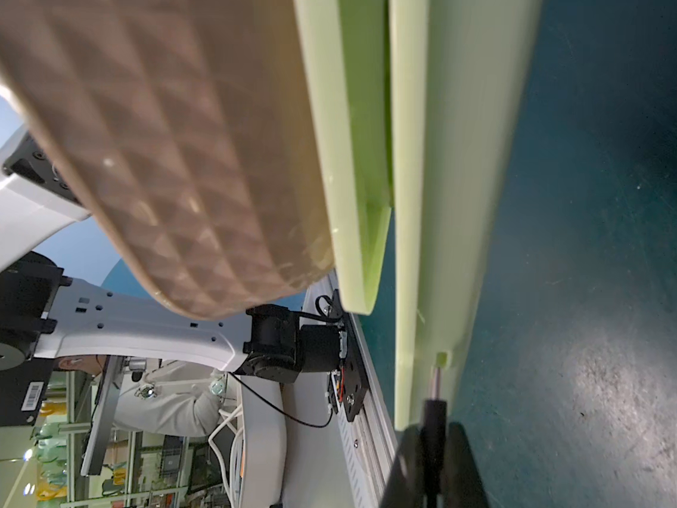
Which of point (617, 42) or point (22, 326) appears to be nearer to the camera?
point (617, 42)

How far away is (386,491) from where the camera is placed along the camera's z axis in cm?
8.2

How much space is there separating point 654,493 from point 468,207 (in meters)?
0.192

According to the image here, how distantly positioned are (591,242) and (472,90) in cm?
20.0

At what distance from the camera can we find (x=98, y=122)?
0.067 metres

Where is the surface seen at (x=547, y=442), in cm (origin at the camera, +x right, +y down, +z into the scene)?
(12.9, 10.8, 23.2)

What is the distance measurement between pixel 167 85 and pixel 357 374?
1.693ft

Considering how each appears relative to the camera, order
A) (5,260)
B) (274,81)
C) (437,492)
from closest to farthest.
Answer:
(274,81) → (437,492) → (5,260)

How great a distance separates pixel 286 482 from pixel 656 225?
0.914 metres

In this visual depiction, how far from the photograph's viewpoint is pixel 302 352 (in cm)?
58.7

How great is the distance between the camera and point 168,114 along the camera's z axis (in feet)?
0.216

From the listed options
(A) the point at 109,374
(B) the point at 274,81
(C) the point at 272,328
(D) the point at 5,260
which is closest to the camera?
(B) the point at 274,81

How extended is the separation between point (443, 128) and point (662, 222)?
179 mm

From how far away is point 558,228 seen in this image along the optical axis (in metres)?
0.236

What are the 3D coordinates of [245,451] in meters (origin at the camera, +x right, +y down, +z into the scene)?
(-0.167, 0.355, 0.865)

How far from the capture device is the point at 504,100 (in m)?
0.059

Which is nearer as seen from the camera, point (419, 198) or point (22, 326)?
point (419, 198)

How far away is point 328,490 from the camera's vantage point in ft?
2.092

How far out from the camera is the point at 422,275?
0.086 metres

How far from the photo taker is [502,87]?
0.057 m

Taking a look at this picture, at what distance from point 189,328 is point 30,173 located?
242 millimetres

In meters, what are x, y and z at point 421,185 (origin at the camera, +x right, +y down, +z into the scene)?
(0.015, -0.012, 0.069)

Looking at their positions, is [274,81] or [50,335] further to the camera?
[50,335]
